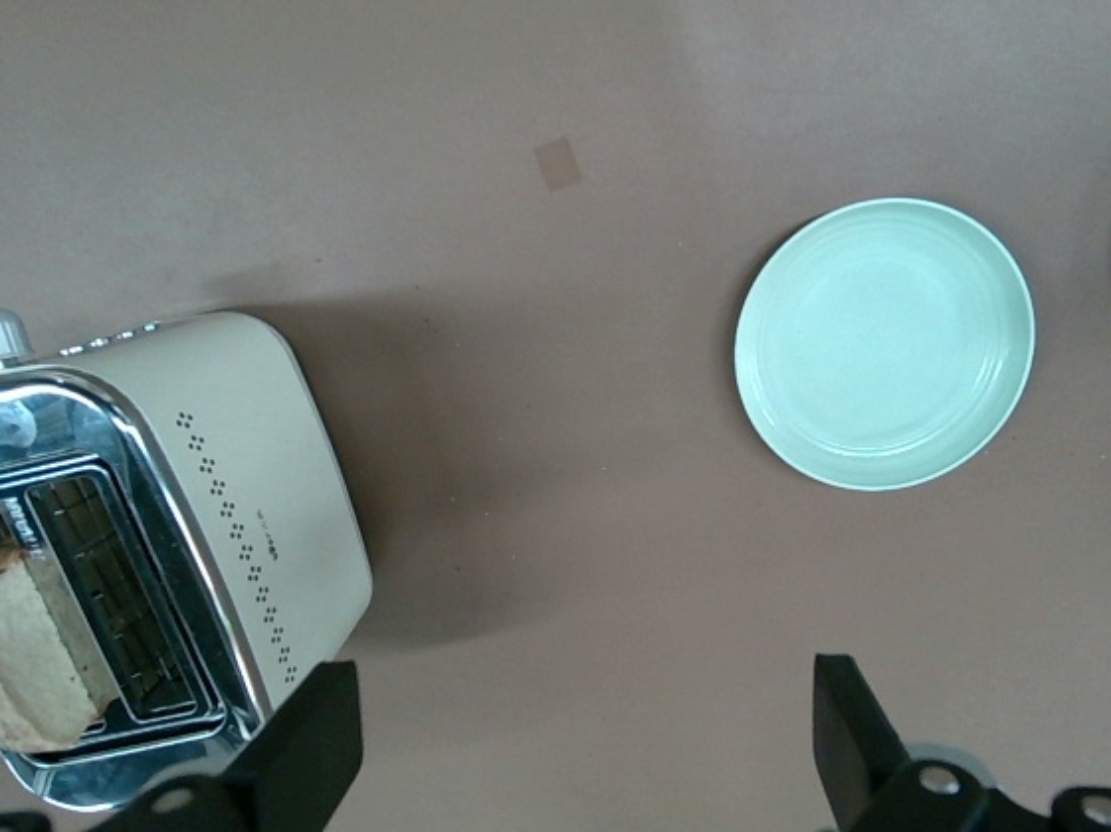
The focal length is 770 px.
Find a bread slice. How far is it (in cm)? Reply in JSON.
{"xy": [60, 684], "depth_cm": 38.5}
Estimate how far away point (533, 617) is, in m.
0.595
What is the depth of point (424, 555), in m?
0.581
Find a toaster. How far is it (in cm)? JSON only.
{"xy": [169, 470], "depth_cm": 37.7}
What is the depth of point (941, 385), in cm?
53.2
